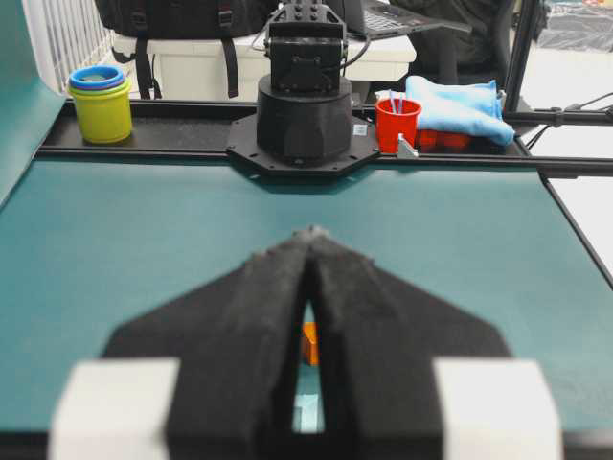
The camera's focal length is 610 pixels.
Please tell me whether the surface at [192, 234] or the surface at [24, 293] is farther from the camera. Answer: the surface at [192, 234]
Looking at this photo, would you say the surface at [561, 141] is nearer to the camera than the surface at [252, 216]? Answer: no
How far does the surface at [503, 36] sit from the surface at [24, 293] (millimeters)? Answer: 1706 millimeters
How far is the surface at [423, 236] from me, looking through this camera (millimeters)? Answer: 655 millimeters
